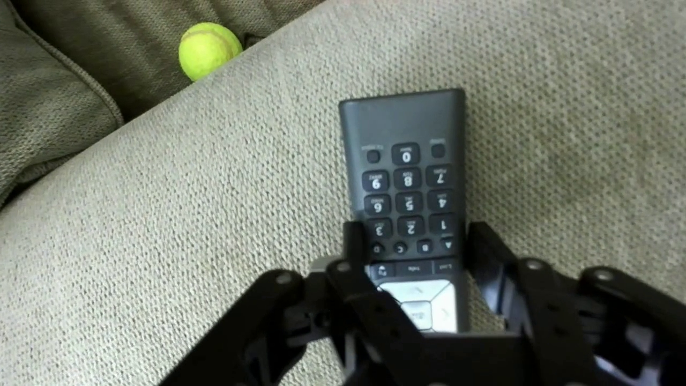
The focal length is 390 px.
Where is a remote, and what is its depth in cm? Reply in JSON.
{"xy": [407, 177], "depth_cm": 15.3}
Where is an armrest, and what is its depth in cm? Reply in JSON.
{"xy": [225, 187], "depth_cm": 19.9}
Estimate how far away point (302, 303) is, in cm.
11.5
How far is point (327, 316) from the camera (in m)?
0.119
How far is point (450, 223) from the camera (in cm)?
15.6
